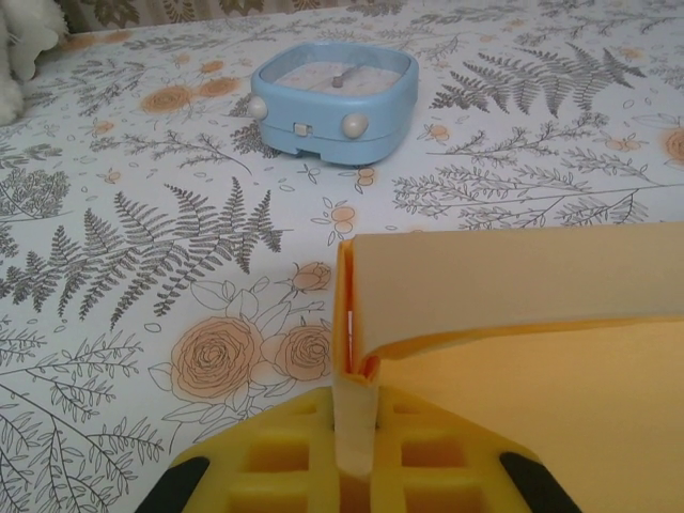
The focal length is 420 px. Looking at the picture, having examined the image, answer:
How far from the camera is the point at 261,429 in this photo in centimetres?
7.1

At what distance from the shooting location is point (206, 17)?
1.514ft

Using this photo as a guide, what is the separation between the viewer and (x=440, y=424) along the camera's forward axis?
0.07 m

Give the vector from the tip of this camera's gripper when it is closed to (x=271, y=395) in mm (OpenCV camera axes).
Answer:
(-32, 22, 74)

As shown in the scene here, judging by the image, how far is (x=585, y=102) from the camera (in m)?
0.28

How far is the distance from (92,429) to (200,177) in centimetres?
15.3

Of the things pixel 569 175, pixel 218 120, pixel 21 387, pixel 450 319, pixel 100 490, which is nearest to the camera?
pixel 450 319

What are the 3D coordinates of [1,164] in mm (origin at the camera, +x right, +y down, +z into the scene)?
(-241, -65, 289)

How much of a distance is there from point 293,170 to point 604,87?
22.7 cm

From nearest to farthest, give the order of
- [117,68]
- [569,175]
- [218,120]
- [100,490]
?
1. [100,490]
2. [569,175]
3. [218,120]
4. [117,68]

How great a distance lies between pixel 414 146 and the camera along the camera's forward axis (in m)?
0.26

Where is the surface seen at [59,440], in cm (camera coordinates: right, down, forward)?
(-11.3, 7.3, 16.3)

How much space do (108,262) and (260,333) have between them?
0.329ft

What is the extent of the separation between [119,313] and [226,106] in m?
0.18

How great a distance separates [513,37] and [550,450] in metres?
0.34

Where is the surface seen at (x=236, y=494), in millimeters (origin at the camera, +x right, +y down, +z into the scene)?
(-15, 33, 57)

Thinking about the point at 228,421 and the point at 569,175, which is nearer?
the point at 228,421

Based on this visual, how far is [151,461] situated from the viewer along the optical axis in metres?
0.15

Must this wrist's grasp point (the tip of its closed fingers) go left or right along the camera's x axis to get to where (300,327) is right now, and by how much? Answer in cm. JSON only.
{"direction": "left", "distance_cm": 2.2}

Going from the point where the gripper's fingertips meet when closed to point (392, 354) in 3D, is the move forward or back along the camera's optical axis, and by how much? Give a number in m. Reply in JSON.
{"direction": "back", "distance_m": 0.031}

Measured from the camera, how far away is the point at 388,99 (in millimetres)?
220

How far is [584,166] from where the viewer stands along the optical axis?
240 mm

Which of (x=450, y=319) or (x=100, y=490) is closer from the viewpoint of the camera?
(x=450, y=319)

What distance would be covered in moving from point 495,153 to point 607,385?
17.5cm

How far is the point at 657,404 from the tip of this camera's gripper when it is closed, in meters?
0.09

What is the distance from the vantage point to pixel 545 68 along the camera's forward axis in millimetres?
312

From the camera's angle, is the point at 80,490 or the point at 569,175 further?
the point at 569,175
